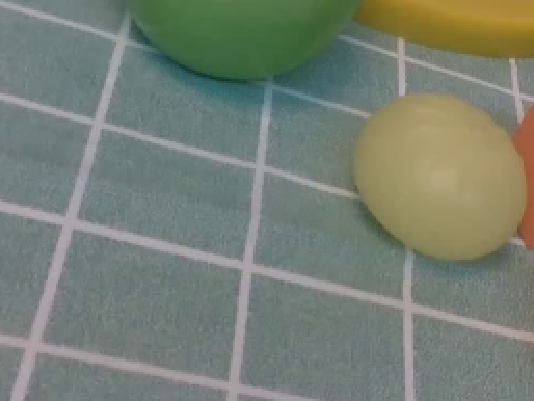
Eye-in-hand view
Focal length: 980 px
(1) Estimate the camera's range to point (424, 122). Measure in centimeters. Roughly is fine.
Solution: 29
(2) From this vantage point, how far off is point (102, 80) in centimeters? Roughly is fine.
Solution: 30
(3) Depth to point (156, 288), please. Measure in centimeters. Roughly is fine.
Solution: 26
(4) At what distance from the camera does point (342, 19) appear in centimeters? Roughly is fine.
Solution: 30
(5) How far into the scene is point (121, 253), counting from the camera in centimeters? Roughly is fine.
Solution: 26
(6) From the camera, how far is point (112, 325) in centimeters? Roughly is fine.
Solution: 25
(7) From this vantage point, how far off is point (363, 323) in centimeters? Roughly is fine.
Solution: 27
